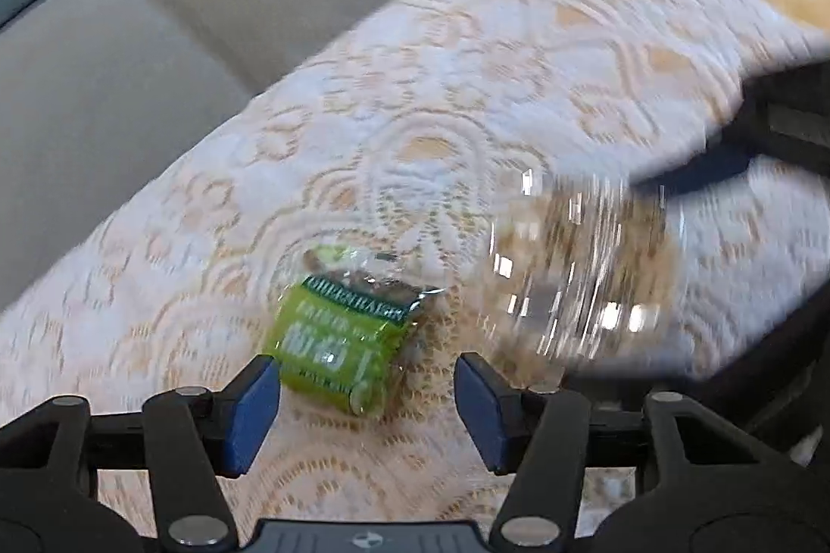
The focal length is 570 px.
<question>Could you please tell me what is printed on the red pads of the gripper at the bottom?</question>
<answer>The pads are blue, with no visible printing.</answer>
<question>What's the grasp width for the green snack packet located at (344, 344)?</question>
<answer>5.3 centimetres</answer>
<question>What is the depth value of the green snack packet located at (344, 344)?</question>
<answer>22.0 centimetres</answer>
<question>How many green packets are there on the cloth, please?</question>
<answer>One green packet.</answer>
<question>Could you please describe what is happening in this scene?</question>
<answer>A black gripper with blue pads is positioned over a surface covered by a white, lace-patterned cloth, with a small green packet near its jaws. To the right, another dark gripper-like device is next to a shiny, transparent object that is blurred by motion. A plain grey surface is visible at the upper left.</answer>
